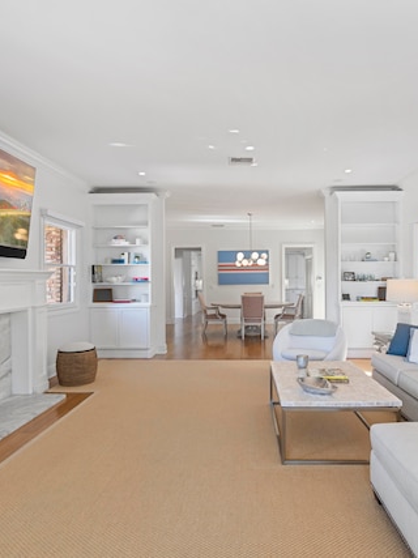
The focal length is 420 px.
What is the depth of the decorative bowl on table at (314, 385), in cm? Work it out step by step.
Opposite edges: (298, 383), (335, 387)
Physical span ≈ 26.3 cm
Span in pixels = √((335 − 298)² + (387 − 383)²) = 37 px
Distance = focal length × physical span / span in pixels = 420 × 26.3 / 37 = 298.5 cm
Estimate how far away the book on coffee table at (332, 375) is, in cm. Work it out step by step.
Opposite edges: (320, 375), (347, 375)
Physical span ≈ 21.3 cm
Span in pixels = 347 − 320 = 27 px
Distance = focal length × physical span / span in pixels = 420 × 21.3 / 27 = 331.3 cm
